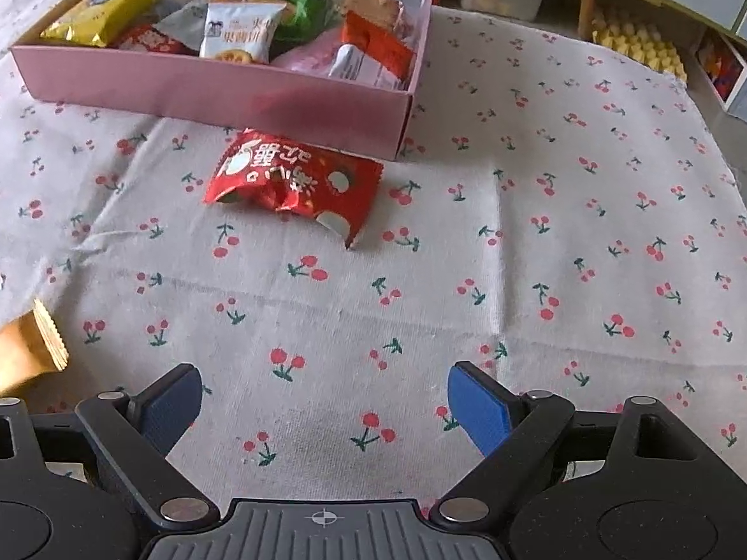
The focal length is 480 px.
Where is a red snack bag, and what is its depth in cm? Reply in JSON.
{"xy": [290, 186], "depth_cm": 20.8}
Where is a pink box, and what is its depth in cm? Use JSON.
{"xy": [223, 97], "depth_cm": 23.7}
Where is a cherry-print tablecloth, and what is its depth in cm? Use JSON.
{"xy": [580, 263], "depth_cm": 21.3}
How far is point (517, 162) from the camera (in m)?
0.250
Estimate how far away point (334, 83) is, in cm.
21.5
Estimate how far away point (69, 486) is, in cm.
5.6
